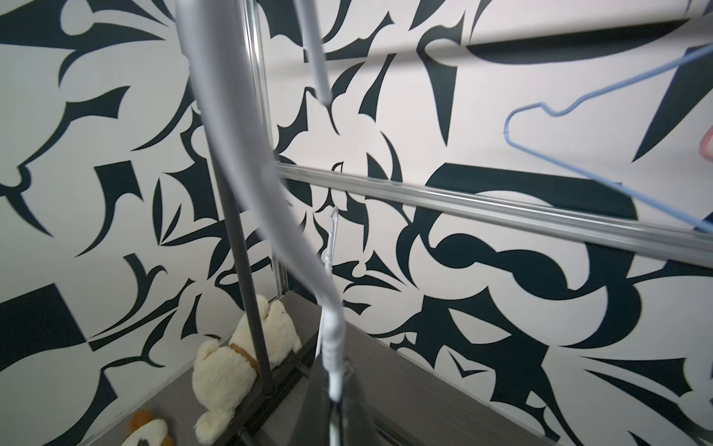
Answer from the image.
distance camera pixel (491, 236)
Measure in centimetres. 44.9cm
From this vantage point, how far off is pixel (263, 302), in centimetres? 62.7cm
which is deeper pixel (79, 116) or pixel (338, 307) Pixel (79, 116)
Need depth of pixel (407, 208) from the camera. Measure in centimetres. 52.7cm
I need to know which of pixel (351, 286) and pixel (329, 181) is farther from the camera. Pixel (351, 286)
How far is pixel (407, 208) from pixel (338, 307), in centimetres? 48.2cm
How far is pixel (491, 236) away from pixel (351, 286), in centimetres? 37.9cm
